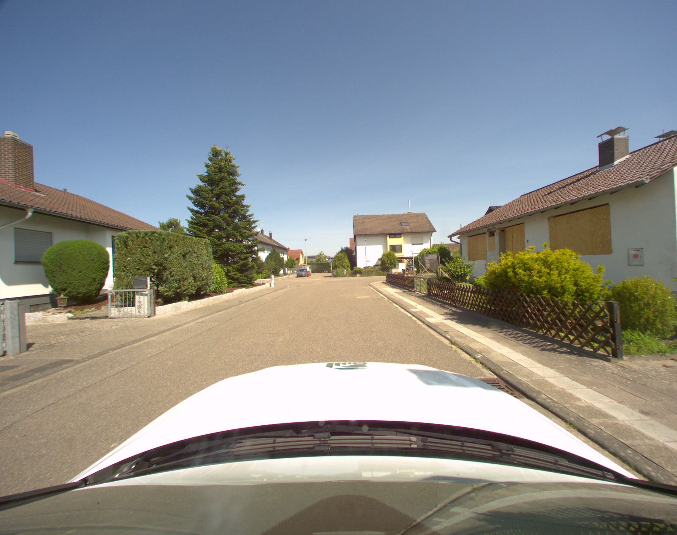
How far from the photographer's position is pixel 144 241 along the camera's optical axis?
352 inches

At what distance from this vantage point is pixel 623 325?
14.7ft

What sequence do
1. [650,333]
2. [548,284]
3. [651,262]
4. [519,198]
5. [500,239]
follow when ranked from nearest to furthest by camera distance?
[650,333] → [548,284] → [651,262] → [500,239] → [519,198]

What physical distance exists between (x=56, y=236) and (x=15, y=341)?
8.09m

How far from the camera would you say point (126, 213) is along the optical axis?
63.2 ft

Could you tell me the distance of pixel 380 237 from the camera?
141 ft

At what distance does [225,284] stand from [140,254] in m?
5.55

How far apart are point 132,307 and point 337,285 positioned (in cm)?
1291

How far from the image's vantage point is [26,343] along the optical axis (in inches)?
202

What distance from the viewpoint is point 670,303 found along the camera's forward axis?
14.8 feet

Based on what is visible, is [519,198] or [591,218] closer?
[591,218]

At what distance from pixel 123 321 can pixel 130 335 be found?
217 cm

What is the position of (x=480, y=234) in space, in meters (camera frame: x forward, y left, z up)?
(15.72, -8.53, 1.90)

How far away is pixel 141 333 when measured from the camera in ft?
20.3

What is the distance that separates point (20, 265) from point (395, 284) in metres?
18.1

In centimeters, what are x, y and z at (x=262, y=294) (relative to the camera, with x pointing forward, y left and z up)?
(1512, 485, -170)

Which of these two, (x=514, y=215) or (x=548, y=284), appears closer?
(x=548, y=284)

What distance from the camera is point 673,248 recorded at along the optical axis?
6642 millimetres

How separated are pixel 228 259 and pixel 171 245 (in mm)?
9165

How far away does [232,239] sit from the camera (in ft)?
60.5

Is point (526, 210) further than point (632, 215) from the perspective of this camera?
Yes

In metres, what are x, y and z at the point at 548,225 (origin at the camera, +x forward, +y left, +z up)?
(10.57, -8.58, 1.68)

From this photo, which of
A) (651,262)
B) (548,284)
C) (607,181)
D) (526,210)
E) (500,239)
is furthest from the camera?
(500,239)
